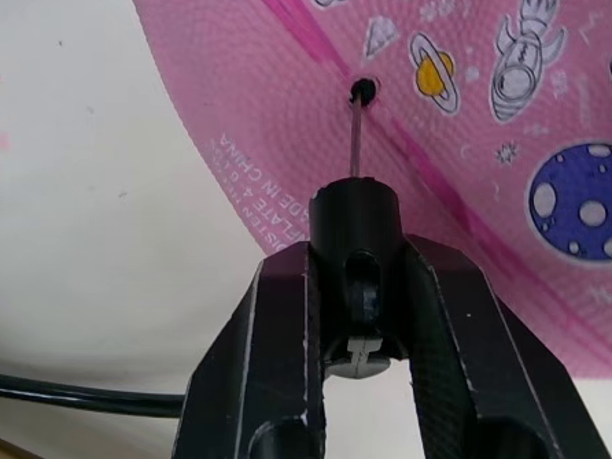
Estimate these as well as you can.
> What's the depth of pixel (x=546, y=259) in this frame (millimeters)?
Estimated at 105 mm.
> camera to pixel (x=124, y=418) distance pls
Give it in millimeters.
The depth is 192 mm.
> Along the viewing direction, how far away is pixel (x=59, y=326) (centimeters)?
It's roughly 19.4 cm from the lens.
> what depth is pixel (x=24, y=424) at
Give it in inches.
The camera is 7.6 in from pixel (x=24, y=424).
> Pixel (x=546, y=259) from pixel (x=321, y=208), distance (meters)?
Close to 0.046 m.
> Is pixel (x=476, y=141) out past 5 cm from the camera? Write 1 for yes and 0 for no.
1
